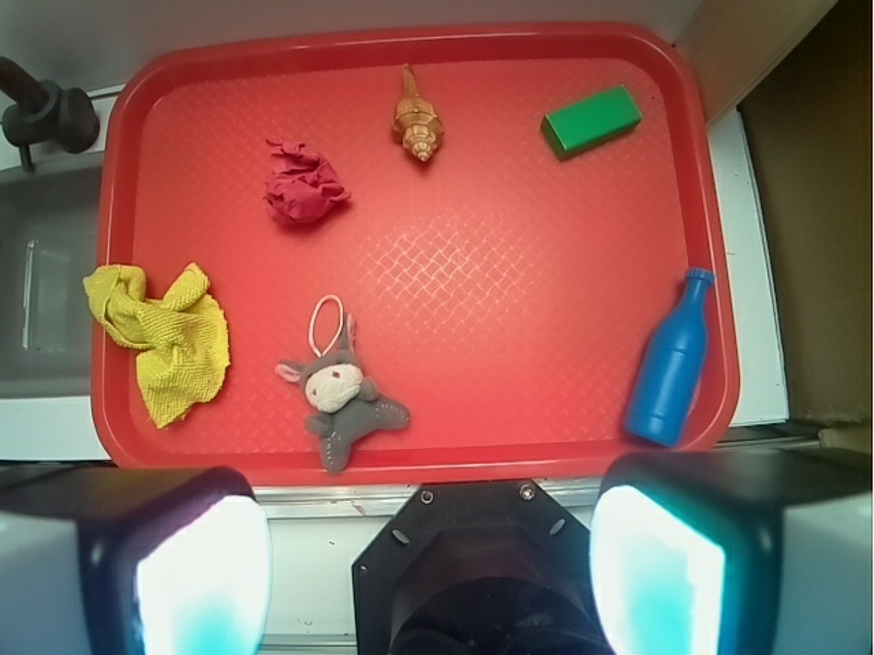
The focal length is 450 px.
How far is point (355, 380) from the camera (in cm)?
25.2
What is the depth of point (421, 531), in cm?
24.5
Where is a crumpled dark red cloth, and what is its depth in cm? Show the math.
Location: (302, 183)
Opposite edges: (266, 182), (344, 186)
Size in the image = sqrt((344 - 266)**2 + (186 - 182)**2) = 78 px
Real size ~ 4.8 cm
Distance from the camera = focal length * real size / size in the image = 450 * 4.8 / 78 = 27.7 cm
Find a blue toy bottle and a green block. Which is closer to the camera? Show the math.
Blue toy bottle: pixel (671, 363), depth ~ 25.8 cm
Green block: pixel (590, 120), depth ~ 29.3 cm
Compare the depths: 25.8 < 29.3
Closer: blue toy bottle
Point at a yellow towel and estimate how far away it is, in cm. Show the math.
Location: (159, 336)
Opposite edges: (133, 266), (209, 400)
Size in the image = sqrt((209 - 133)**2 + (400 - 266)**2) = 154 px
Real size ~ 9.9 cm
Distance from the camera = focal length * real size / size in the image = 450 * 9.9 / 154 = 28.9 cm
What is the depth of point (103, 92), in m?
0.32
